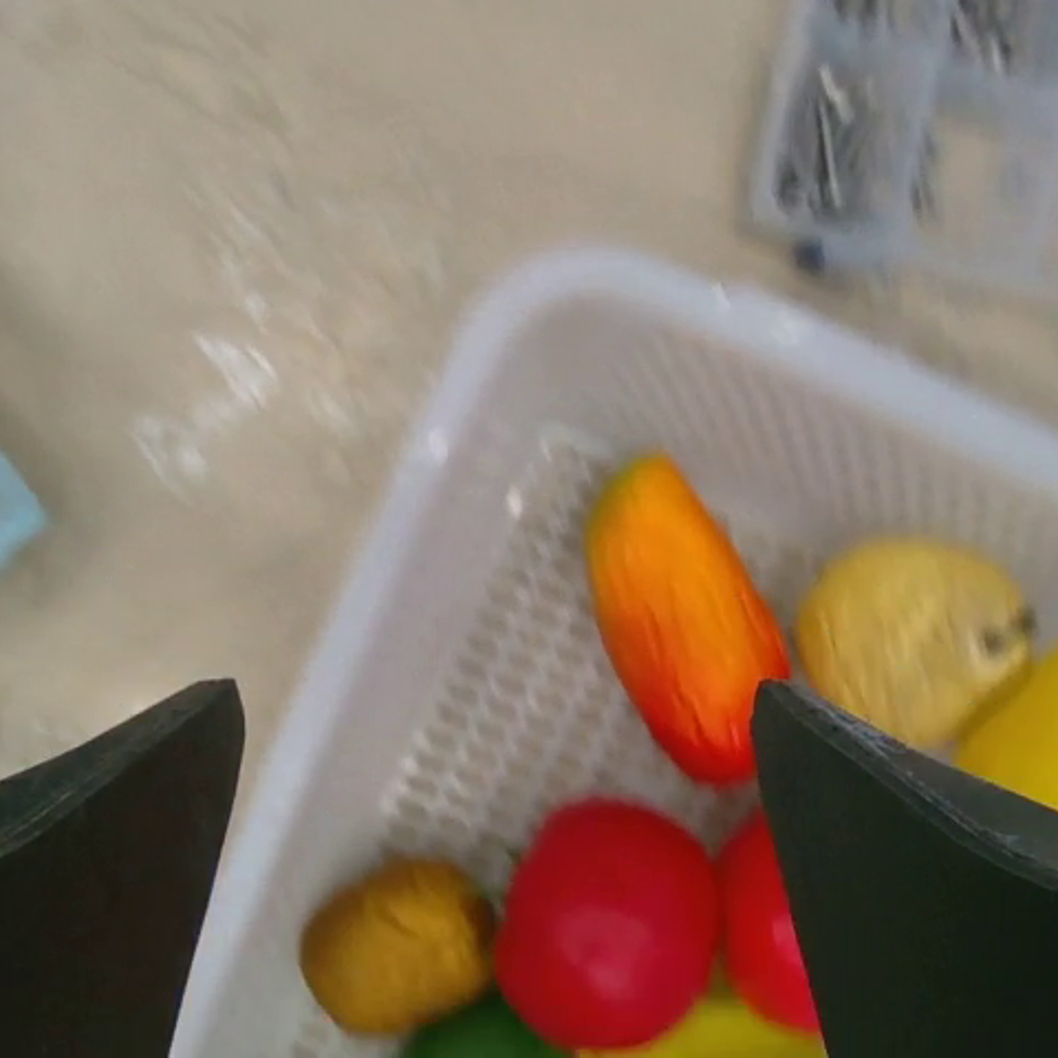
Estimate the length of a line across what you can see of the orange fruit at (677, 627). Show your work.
True size ≈ 5.4 cm
Endpoints: (613, 665), (752, 583)
Size in the image = √((752 - 613)² + (665 - 583)²) = 161 px
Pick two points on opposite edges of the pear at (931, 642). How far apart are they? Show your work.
True size ≈ 6.4 cm
Endpoints: (818, 575), (1002, 685)
Size in the image = √((1002 - 818)² + (685 - 575)²) = 214 px
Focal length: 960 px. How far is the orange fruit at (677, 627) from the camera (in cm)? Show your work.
Distance from the camera = focal length × true size / size in the image = 960 × 5.4 / 161 = 32.2 cm
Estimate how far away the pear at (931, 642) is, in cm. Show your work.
Distance from the camera = focal length × true size / size in the image = 960 × 6.4 / 214 = 28.7 cm
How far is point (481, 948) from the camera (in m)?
0.326
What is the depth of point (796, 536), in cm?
35.8
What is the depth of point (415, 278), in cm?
34.6
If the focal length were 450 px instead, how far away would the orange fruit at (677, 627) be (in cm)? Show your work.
Distance from the camera = focal length × true size / size in the image = 450 × 5.4 / 161 = 15.1 cm
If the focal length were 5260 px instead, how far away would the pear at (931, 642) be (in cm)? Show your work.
Distance from the camera = focal length × true size / size in the image = 5260 × 6.4 / 214 = 157.3 cm
